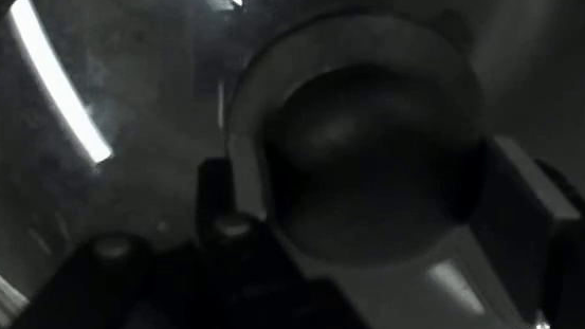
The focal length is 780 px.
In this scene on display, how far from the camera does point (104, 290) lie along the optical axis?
0.108 m

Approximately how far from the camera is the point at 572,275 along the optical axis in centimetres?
12.6

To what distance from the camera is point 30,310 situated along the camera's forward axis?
10.4cm

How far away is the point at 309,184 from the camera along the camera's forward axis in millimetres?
167

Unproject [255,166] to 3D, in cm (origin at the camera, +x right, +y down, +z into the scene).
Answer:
(-0.7, 0.0, 15.1)

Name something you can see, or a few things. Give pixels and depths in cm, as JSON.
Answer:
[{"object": "dark round knob", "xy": [371, 130], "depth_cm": 16.4}]

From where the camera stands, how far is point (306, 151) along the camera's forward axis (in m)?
0.165

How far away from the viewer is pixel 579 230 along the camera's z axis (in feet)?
0.441

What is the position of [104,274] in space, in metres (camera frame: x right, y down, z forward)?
(-0.027, 0.016, 0.111)

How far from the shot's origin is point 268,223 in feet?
0.429

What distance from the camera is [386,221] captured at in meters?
0.171
